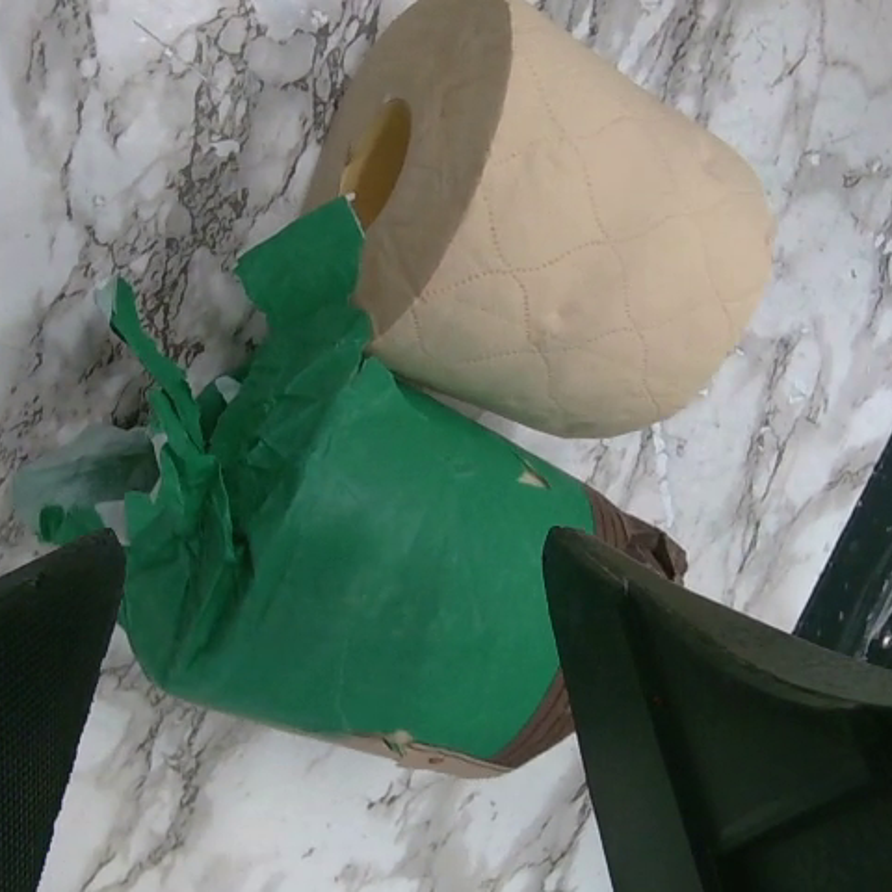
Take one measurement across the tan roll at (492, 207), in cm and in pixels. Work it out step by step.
Actual size ~ 14.9 cm
Edge pixels: (340, 100), (716, 367)
Size in pixels = sqrt((716 - 340)**2 + (367 - 100)**2) = 461 px
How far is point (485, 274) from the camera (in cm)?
17.7
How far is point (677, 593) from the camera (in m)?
0.106
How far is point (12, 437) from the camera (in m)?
0.239
